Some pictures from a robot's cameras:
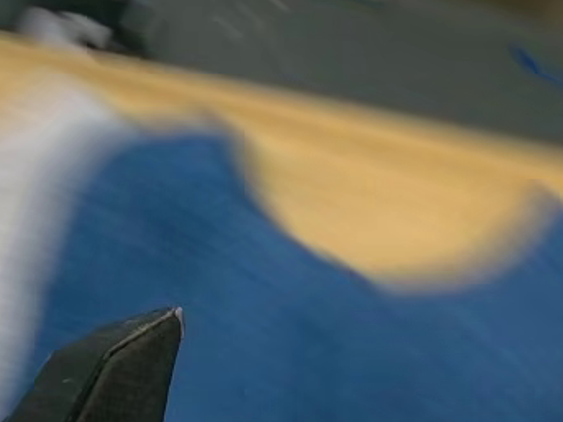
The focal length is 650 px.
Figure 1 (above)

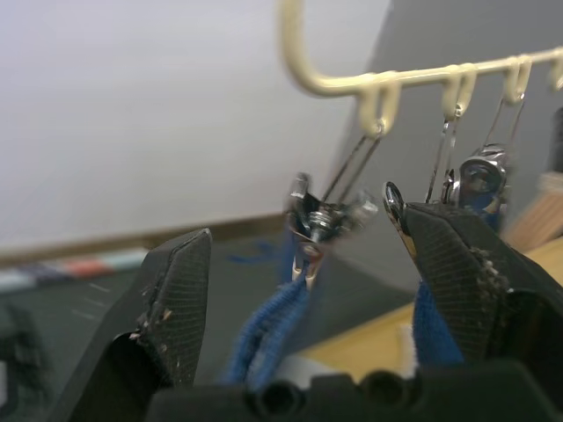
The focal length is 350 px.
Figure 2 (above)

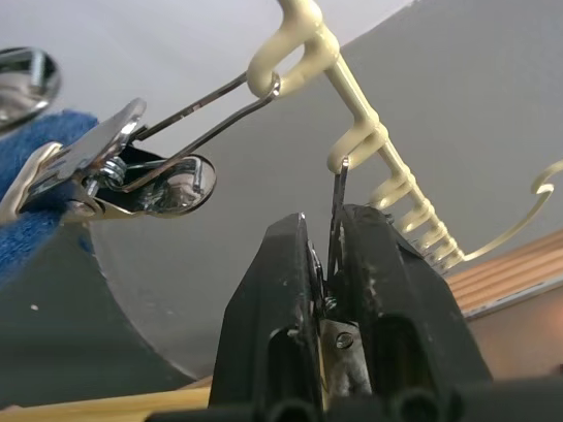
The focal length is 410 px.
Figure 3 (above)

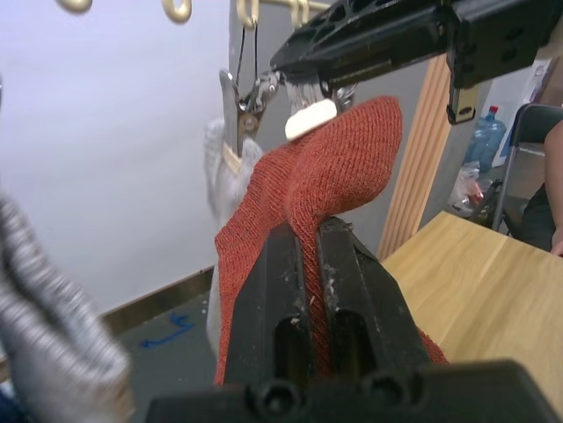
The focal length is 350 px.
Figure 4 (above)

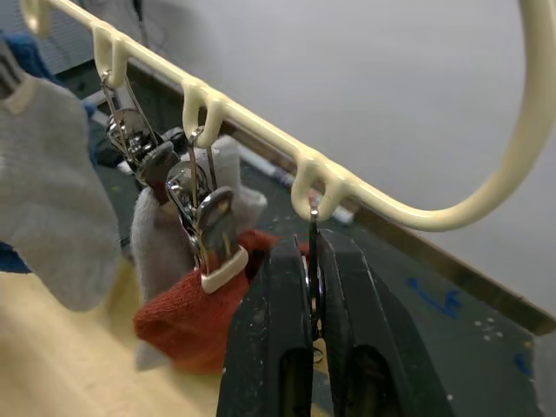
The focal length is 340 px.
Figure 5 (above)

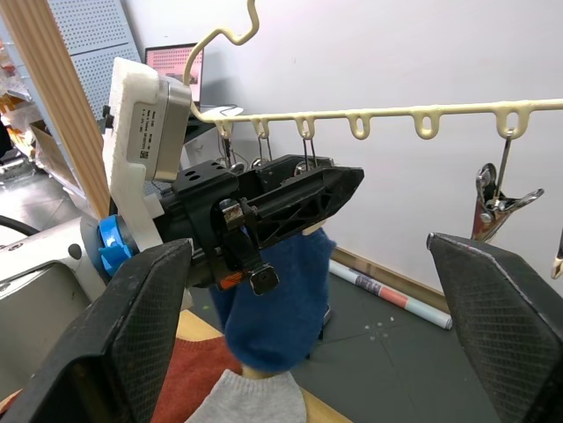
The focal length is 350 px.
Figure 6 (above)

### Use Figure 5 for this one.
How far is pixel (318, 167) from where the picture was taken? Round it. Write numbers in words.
nine centimetres

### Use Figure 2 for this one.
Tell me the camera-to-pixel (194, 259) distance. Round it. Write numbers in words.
nine centimetres

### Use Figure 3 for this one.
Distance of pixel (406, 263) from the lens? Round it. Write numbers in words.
seven centimetres

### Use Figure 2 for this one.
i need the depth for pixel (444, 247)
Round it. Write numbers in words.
eight centimetres

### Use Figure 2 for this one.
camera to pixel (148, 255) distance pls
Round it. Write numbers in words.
eight centimetres

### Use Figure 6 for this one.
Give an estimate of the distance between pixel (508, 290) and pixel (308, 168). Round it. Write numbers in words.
fifteen centimetres

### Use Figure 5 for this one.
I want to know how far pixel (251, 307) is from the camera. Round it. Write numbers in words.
seven centimetres

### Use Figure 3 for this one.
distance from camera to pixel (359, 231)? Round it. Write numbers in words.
eight centimetres

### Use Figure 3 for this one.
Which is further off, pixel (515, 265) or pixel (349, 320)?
pixel (515, 265)

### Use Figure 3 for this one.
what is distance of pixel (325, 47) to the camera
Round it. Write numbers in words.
ten centimetres

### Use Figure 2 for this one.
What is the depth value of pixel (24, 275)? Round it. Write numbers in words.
ninety-two centimetres

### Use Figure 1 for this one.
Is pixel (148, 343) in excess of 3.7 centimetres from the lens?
yes

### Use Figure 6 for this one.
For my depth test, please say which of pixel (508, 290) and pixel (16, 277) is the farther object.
pixel (16, 277)

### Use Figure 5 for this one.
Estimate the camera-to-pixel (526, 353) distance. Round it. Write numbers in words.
ninety-six centimetres

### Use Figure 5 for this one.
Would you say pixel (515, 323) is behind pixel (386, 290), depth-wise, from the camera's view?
yes

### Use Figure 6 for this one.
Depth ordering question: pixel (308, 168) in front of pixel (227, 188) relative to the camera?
no

